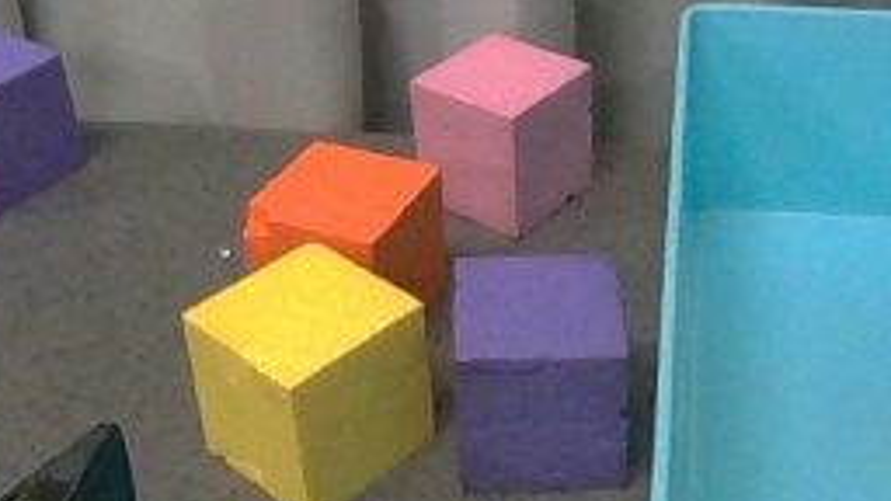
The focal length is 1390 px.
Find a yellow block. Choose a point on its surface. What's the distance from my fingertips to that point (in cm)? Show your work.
Where the fingertips would meet: pixel (671, 464), depth ≈ 10.0 cm
Yellow block: pixel (308, 360), depth ≈ 45.0 cm
Ahead = object depth - fingertip depth = 45.0 - 10.0 = 35.0 cm
Right of the fingertips ≈ -9.0 cm
Down from the fingertips ≈ 4.5 cm
Straight-line distance = √(ahead² + right² + down²) = √(35.0² + (-9.0)² + 4.5²) = 36.4 cm
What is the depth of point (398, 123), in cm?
74.3
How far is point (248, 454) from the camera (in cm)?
48.4
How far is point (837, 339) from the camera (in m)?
0.558
